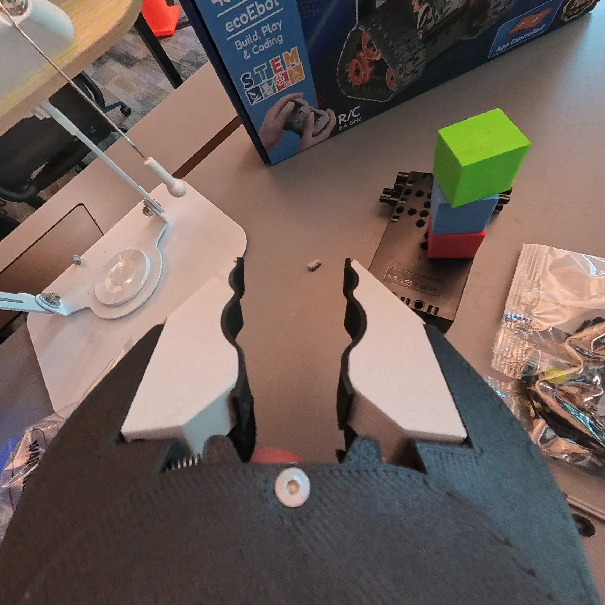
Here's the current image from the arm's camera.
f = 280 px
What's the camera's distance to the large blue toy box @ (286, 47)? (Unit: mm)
194

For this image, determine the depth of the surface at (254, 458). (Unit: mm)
187

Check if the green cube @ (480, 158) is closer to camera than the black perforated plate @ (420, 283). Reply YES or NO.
YES

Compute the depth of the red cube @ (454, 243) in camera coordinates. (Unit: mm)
161

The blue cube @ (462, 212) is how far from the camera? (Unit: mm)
139

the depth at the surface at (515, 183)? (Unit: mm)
208

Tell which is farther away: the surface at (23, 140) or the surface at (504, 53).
surface at (23, 140)

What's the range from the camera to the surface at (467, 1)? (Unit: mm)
205

